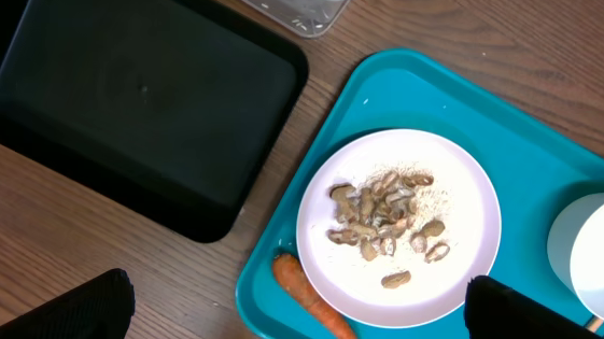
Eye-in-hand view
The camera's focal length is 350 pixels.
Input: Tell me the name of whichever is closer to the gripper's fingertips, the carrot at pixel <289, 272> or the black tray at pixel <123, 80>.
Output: the carrot
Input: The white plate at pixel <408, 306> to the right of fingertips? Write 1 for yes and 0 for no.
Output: 1
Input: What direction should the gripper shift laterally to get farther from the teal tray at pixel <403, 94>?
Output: left
